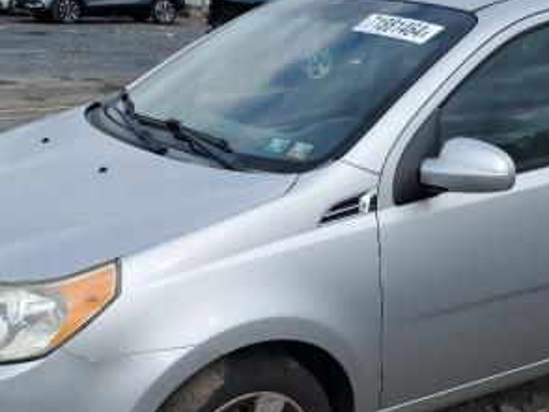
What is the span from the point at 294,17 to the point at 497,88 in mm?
1029

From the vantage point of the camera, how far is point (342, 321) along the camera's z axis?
10.3ft

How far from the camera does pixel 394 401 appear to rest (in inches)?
134

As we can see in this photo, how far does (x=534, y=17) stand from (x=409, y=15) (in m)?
0.46

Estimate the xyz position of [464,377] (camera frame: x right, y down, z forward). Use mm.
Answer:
(680, 615, 3563)

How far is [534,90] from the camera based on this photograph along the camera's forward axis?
3664 millimetres

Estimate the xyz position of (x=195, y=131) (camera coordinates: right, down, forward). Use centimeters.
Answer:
(-28, -27, 367)

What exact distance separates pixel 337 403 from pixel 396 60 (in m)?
1.21

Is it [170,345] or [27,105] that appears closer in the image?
[170,345]

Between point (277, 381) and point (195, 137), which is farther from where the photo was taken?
point (195, 137)

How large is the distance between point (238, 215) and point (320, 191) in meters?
0.29

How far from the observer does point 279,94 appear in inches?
146

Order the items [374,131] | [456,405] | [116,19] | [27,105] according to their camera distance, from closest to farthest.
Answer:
[374,131]
[456,405]
[27,105]
[116,19]

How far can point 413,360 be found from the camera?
11.0 ft

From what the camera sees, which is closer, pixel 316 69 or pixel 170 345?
pixel 170 345

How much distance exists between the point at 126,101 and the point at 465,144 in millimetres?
1614

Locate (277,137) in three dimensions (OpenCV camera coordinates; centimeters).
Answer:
(1, -23, 345)

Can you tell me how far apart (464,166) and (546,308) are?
2.75 feet

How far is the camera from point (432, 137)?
10.9 ft

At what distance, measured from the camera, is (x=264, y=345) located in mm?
3036

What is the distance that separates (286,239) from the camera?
119 inches

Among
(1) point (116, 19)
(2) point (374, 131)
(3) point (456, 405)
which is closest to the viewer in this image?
(2) point (374, 131)

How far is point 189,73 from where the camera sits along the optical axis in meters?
4.20
